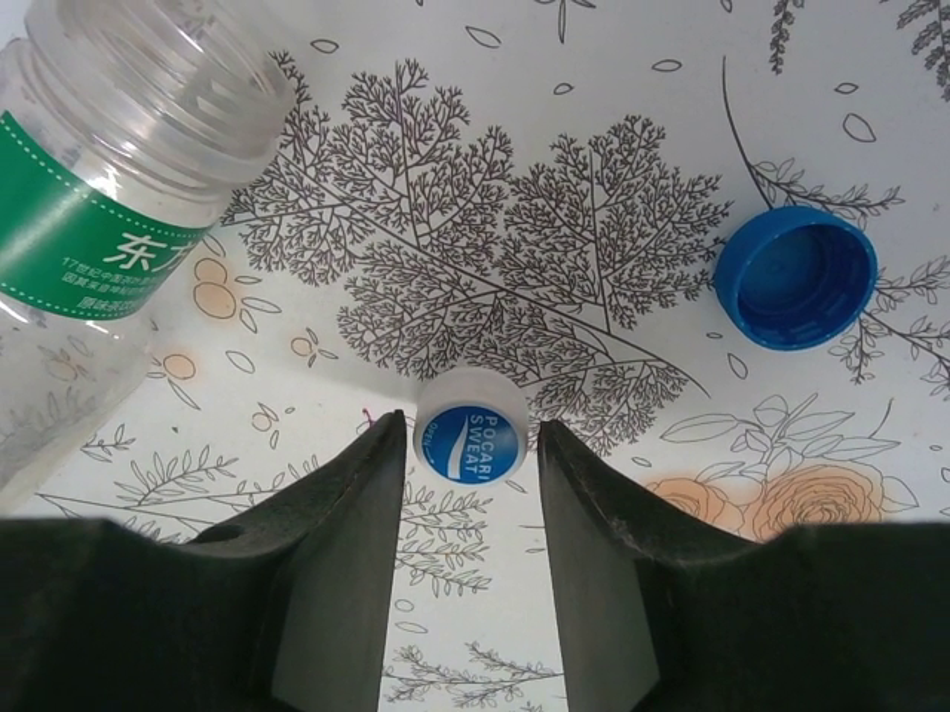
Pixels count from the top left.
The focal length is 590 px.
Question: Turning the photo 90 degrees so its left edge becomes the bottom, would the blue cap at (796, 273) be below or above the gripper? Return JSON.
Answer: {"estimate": "above"}

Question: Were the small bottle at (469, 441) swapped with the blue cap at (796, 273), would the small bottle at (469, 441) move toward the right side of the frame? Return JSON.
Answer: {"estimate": "yes"}

